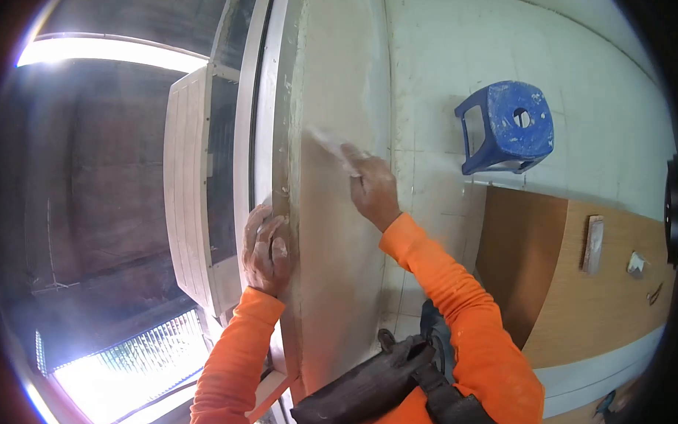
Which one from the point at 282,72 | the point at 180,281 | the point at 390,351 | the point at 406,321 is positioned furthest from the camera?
the point at 406,321

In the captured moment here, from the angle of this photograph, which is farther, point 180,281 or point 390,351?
point 180,281

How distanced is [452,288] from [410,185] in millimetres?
800

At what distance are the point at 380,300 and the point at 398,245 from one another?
890mm

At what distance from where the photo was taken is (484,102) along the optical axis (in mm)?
525

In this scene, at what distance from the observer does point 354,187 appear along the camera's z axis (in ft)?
1.240

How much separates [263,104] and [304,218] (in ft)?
0.697

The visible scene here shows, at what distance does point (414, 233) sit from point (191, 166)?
0.642m

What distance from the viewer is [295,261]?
1.342 feet

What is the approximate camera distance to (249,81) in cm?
34.0

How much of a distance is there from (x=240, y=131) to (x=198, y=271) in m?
0.557

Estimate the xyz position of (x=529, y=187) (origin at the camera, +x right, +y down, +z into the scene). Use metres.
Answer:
(0.933, -0.121, 0.813)

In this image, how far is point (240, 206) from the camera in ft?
1.262

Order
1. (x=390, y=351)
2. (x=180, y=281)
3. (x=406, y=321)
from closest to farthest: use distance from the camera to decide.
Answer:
(x=390, y=351), (x=180, y=281), (x=406, y=321)

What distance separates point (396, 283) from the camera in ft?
3.708

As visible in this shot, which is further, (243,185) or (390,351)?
(243,185)

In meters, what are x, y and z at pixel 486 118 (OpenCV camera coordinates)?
(0.448, -0.281, 0.539)

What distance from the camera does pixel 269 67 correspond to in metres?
0.324

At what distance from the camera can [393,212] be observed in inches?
14.92

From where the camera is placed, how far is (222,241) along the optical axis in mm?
701

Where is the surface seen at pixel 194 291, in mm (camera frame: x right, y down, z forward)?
(-562, 310, 714)

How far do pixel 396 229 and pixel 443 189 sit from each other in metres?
0.754

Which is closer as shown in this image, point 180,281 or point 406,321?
point 180,281
